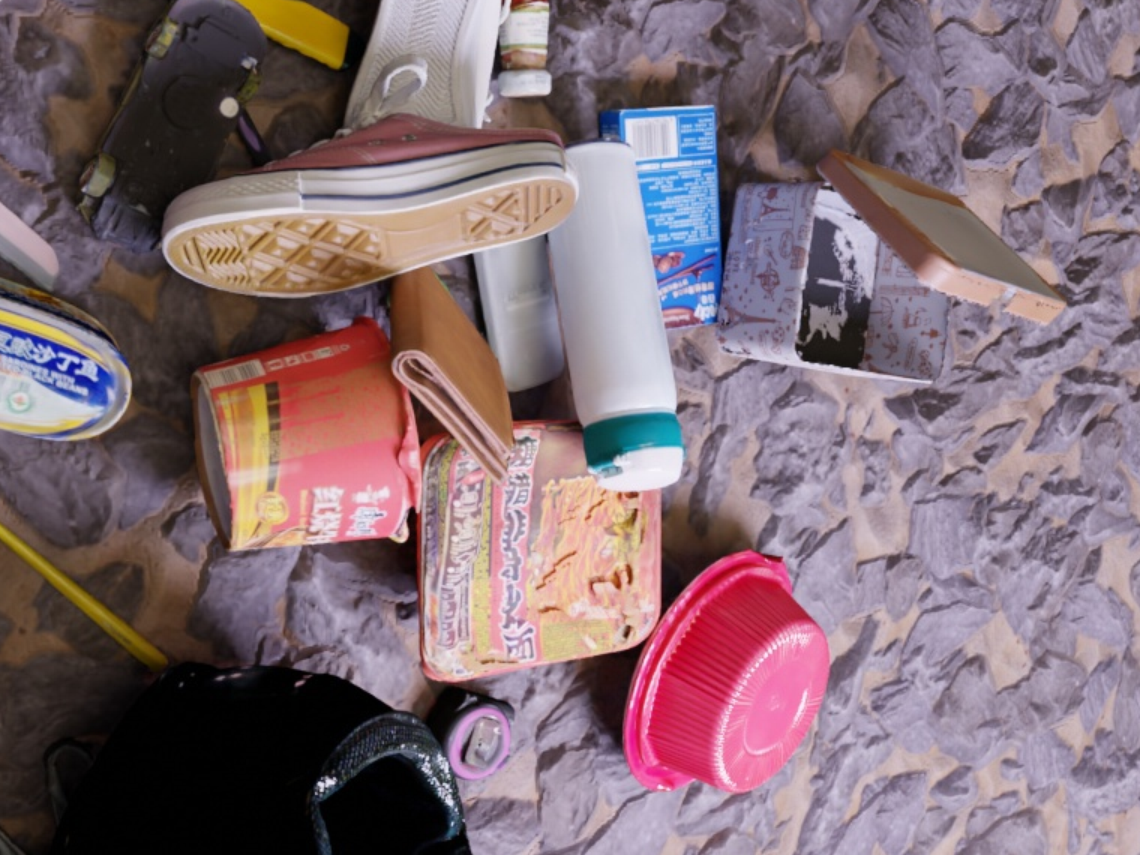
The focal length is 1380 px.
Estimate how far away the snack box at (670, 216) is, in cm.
97.6
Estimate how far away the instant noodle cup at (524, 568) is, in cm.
91.7
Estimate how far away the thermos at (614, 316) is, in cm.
89.1
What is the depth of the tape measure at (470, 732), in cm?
93.3
